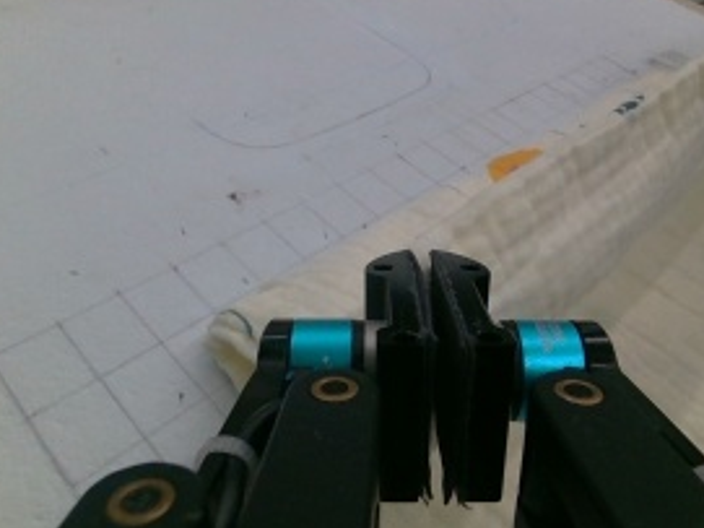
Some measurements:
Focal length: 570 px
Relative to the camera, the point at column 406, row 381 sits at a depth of 0.080 m.
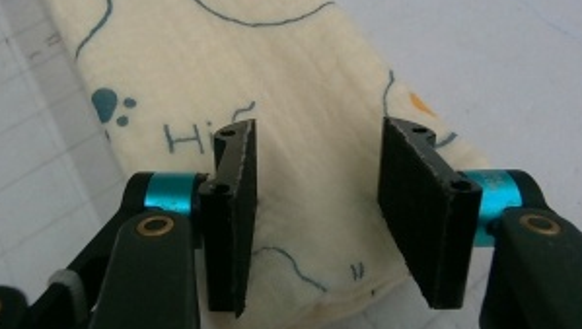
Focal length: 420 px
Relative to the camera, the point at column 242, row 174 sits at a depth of 0.076 m.
